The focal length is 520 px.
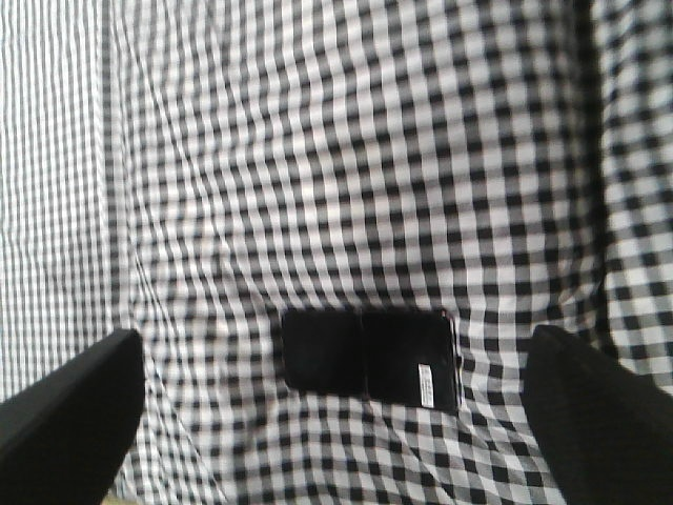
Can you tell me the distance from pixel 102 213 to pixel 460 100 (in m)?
0.52

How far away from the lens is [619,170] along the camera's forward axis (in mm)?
393

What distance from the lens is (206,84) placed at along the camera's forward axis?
546 millimetres

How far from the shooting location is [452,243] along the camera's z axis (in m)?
0.39

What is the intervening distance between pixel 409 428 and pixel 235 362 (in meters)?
0.17

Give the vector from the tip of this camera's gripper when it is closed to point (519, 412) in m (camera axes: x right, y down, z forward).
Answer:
(0.127, 0.092, 0.244)

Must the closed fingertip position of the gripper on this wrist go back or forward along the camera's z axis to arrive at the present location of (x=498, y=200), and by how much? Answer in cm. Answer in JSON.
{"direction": "forward", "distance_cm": 25.6}

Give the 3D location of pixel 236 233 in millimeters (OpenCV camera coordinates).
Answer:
(-94, -4, 486)

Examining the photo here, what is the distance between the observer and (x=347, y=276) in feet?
1.41

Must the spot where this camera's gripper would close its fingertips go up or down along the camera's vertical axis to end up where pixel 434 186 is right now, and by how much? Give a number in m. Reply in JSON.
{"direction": "up", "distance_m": 0.069}

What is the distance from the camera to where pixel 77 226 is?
740 millimetres

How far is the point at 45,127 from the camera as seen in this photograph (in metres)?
0.78

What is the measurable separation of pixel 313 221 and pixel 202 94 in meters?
0.21

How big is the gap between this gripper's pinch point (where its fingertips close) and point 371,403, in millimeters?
334

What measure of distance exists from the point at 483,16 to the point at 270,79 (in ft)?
0.67

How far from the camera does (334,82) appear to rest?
1.508 feet

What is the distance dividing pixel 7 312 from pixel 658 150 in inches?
34.39

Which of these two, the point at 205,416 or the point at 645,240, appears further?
the point at 205,416

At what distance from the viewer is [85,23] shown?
74.9 centimetres

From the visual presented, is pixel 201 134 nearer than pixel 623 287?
No

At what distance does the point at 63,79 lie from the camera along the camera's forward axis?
0.77 m

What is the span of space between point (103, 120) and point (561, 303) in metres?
0.62

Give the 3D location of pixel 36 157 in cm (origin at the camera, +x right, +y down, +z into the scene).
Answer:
(-45.4, -12.2, 78.8)

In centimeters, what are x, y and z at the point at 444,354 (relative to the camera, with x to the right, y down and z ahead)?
(8.2, 8.9, 39.9)

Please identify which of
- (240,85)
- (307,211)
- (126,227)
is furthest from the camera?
(126,227)

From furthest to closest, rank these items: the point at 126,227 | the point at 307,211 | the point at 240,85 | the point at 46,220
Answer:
the point at 46,220
the point at 126,227
the point at 240,85
the point at 307,211

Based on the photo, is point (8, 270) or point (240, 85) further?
point (8, 270)
